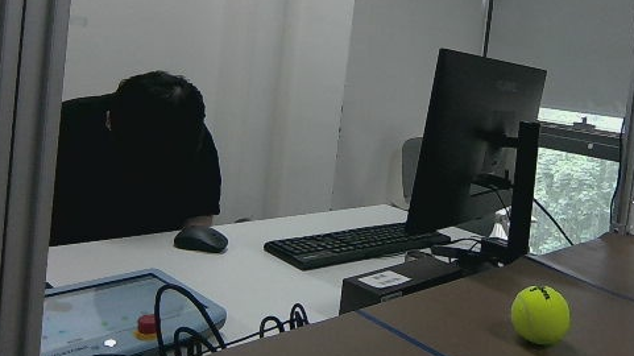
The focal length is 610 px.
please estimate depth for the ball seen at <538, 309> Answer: Its depth is about 717 mm.
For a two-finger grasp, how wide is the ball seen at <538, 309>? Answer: roughly 66 mm
